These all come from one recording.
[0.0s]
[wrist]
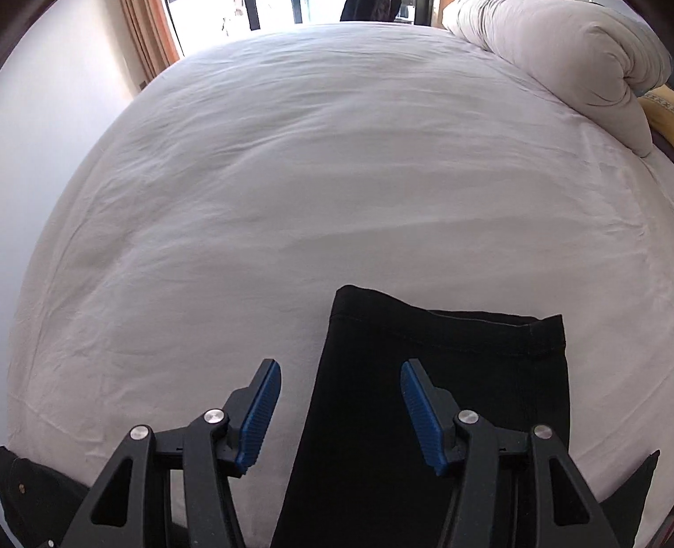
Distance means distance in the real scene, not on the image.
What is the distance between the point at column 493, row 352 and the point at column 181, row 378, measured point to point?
20.4 cm.
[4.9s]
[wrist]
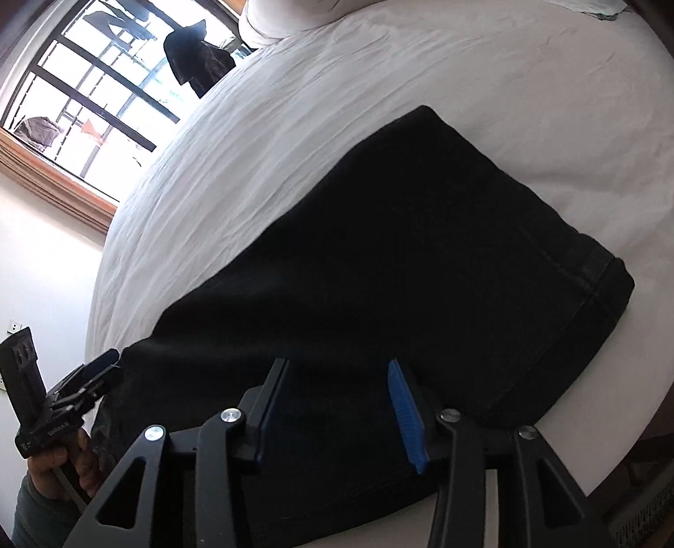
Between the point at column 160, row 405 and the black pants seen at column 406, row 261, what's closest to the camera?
The black pants seen at column 406, row 261.
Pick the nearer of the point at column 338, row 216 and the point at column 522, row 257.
The point at column 522, row 257.
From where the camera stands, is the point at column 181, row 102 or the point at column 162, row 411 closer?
The point at column 162, row 411.
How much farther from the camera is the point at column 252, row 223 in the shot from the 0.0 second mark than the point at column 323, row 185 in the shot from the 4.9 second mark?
3.2 cm.
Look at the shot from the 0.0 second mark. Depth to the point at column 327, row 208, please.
21.3 cm.
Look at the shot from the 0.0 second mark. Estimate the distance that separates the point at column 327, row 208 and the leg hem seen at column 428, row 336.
12.5 cm.
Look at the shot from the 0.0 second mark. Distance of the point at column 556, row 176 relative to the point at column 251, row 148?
38.1 cm.
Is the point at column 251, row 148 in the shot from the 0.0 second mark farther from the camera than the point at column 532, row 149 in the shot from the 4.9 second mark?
Yes.
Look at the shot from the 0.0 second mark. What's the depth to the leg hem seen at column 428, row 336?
15.7 cm.
